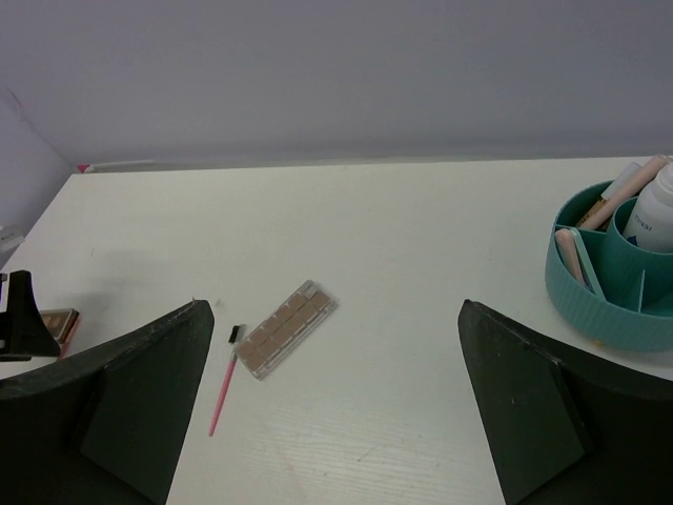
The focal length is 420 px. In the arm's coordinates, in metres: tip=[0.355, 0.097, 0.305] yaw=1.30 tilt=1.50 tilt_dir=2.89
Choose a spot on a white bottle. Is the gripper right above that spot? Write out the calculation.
White bottle: at (648, 230)
Where the gripper would land: (420, 461)
Error right in the picture ≈ 0.205 m
Error up in the picture ≈ 0.133 m
Picture right, in the arm's axes = (cos(yaw), sin(yaw)) = (cos(1.30), sin(1.30)) = (0.267, 0.964)
Picture up, in the arm's axes = (-sin(yaw), cos(yaw)) = (-0.964, 0.267)
Move = error right × picture right + error up × picture up = 0.205 × (0.267, 0.964) + 0.133 × (-0.964, 0.267) = (-0.073, 0.233) m
Target = tip + move = (0.355, 0.097) + (-0.073, 0.233) = (0.282, 0.330) m
Distance to move = √((-0.073)² + 0.233²) = 0.244 m
Lined up (within 0.02 m)? 0.244 ≥ 0.02, so no
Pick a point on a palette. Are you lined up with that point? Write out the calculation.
Palette: at (281, 331)
Where the gripper would land: (420, 461)
Error right in the picture ≈ -0.147 m
Error up in the picture ≈ 0.145 m
Picture right, in the arm's axes = (cos(yaw), sin(yaw)) = (cos(1.30), sin(1.30)) = (0.267, 0.964)
Picture up, in the arm's axes = (-sin(yaw), cos(yaw)) = (-0.964, 0.267)
Move = error right × picture right + error up × picture up = -0.147 × (0.267, 0.964) + 0.145 × (-0.964, 0.267) = (-0.179, -0.103) m
Target = tip + move = (0.355, 0.097) + (-0.179, -0.103) = (0.176, -0.006) m
Distance to move = √((-0.179)² + (-0.103)²) = 0.207 m
Lined up (within 0.02 m)? 0.207 ≥ 0.02, so no
